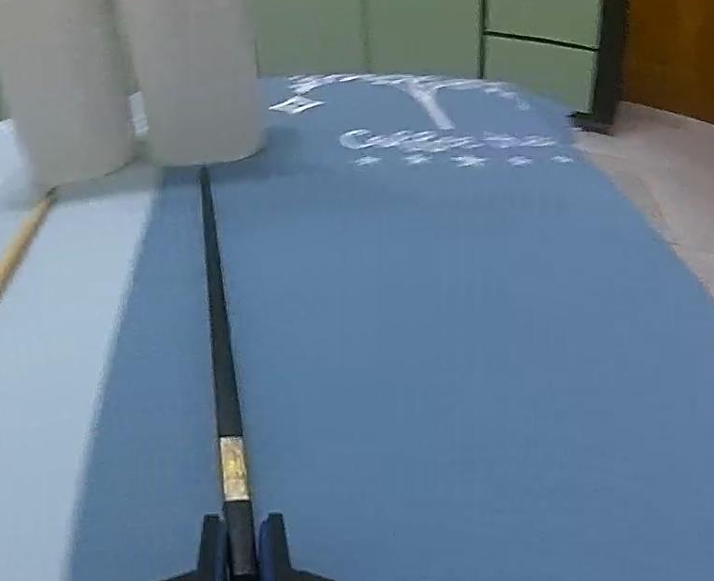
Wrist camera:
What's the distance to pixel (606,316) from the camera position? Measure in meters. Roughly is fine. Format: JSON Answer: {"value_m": 0.21}
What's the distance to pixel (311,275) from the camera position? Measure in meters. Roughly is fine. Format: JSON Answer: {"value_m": 0.22}
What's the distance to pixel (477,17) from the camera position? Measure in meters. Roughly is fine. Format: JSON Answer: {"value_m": 1.65}
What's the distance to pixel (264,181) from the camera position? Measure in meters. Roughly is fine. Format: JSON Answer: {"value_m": 0.29}
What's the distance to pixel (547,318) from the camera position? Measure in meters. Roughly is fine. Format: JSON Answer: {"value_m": 0.20}
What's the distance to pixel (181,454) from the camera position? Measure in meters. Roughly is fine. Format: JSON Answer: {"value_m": 0.15}
